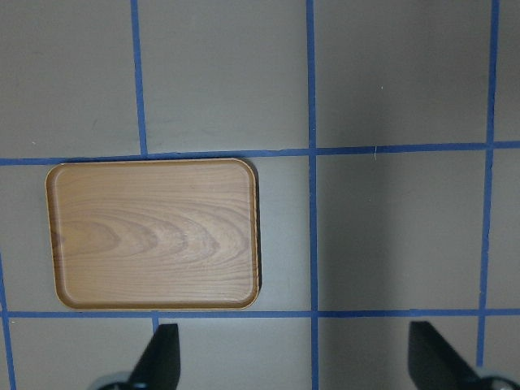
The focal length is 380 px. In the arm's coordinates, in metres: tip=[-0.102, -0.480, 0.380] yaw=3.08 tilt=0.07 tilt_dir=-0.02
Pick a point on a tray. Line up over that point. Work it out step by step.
Tray: at (150, 235)
Where the gripper would land: (289, 207)
Offset right in the image ~ -0.205 m
Offset up in the image ~ -0.040 m
Image right, in the arm's axes = (cos(yaw), sin(yaw)) = (cos(3.08), sin(3.08)) = (-0.998, 0.062)
Image up, in the arm's axes = (-sin(yaw), cos(yaw)) = (-0.062, -0.998)
Move = offset right * image right + offset up * image up = -0.205 * (-0.998, 0.062) + (-0.040) * (-0.062, -0.998) = (0.207, 0.027) m
Goal = tip + move = (-0.102, -0.480) + (0.207, 0.027) = (0.105, -0.453) m
Distance to move = sqrt(0.207**2 + 0.027**2) = 0.209 m
Lined up before moving (within 0.02 m)? 0.209 >= 0.02, so no
